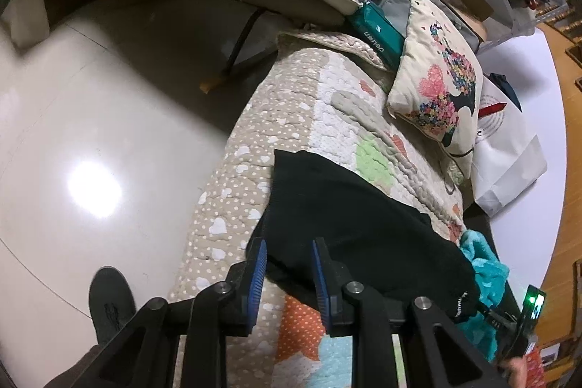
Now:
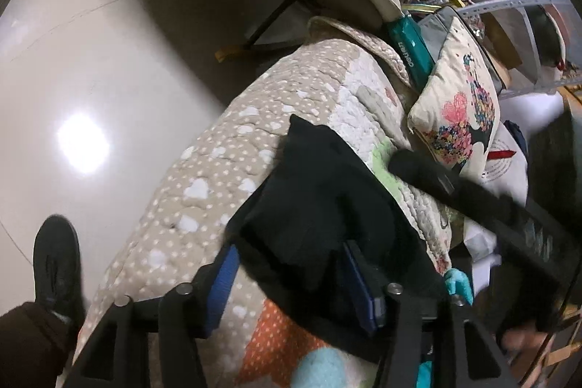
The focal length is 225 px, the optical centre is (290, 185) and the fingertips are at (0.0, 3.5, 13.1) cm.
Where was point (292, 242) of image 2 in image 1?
[294, 252]
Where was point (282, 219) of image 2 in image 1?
[282, 238]
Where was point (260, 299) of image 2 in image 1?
[281, 295]
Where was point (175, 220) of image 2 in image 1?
[208, 253]
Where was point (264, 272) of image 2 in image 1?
[279, 276]
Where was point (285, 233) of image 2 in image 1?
[288, 247]
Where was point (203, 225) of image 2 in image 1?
[229, 252]
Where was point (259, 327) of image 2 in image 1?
[284, 316]
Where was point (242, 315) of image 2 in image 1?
[270, 309]
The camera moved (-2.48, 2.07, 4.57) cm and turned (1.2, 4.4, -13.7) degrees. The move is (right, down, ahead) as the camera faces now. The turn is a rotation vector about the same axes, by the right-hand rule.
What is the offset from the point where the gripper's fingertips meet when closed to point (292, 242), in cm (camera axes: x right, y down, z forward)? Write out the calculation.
Match in image 1: (294, 252)
Lens distortion: small
Without the rotation = (294, 252) rotated by (-1.2, -4.4, 13.7) degrees = (260, 254)
Shift in x = 260 − 292 = -32 px
Pixels from centre = 260 − 290 = -30 px
Depth = (focal length × move right − pixels from centre × move ahead) ÷ shift = (225 × (-2.48) − (-30) × 4.57) ÷ (-32) = (-558 − (-137.1)) ÷ (-32) = -420.9 ÷ (-32) = 13.2 cm
Right of the camera = (x − centre x) × depth ÷ focal length = (292 − 290) × 13.2 ÷ 225 = 0.1 cm
Down from the camera = (y − centre y) × depth ÷ focal length = (242 − 185) × 13.2 ÷ 225 = 3.3 cm
From the fingertips = (right, down, depth) − fingertips = (0.1, 3.3, 13.2) − (0.0, 3.5, 13.1) = (0.1, -0.2, 0.1) cm
Between the fingers? yes
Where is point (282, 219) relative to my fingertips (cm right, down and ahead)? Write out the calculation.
Match in image 1: (282, 238)
Lens distortion: small
Without the rotation = (282, 238) rotated by (-1.2, -4.4, 13.7) degrees = (252, 238)
Shift in x = 252 − 282 = -30 px
Pixels from centre = 252 − 290 = -38 px
Depth = (focal length × move right − pixels from centre × move ahead) ÷ shift = (225 × (-2.48) − (-38) × 4.57) ÷ (-30) = (-558 − (-173.66)) ÷ (-30) = -384.34 ÷ (-30) = 12.8 cm
Right of the camera = (x − centre x) × depth ÷ focal length = (282 − 290) × 12.8 ÷ 225 = -0.5 cm
Down from the camera = (y − centre y) × depth ÷ focal length = (219 − 185) × 12.8 ÷ 225 = 1.9 cm
From the fingertips = (right, down, depth) − fingertips = (-0.5, 1.9, 12.8) − (0.0, 3.5, 13.1) = (-0.5, -1.6, -0.3) cm
Between the fingers? maybe
